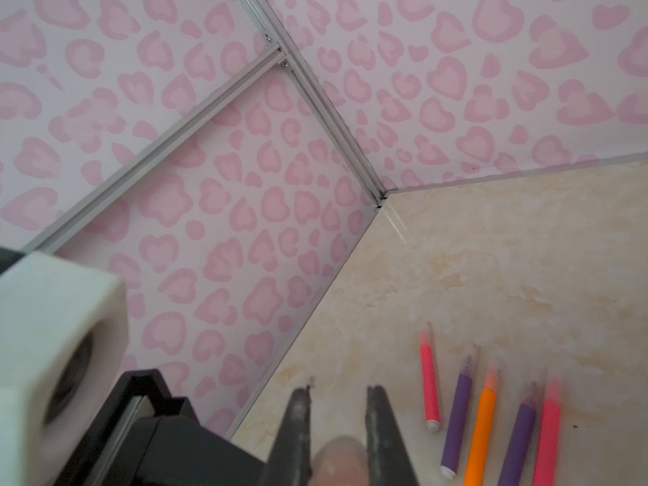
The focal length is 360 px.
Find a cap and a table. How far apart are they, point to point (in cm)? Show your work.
Cap: at (337, 478), depth ≈ 6.6 cm
Table: at (629, 273), depth ≈ 39.6 cm
Difference across the image ≈ 32.6 cm
Depth difference = 39.6 - 6.6 = 33.0 cm
Distance = sqrt(difference across the image^2 + depth difference^2) = sqrt(32.6^2 + 33.0^2) = 46.4 cm
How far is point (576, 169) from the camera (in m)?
0.57
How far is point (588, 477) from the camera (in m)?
0.30
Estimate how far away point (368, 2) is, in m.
0.62
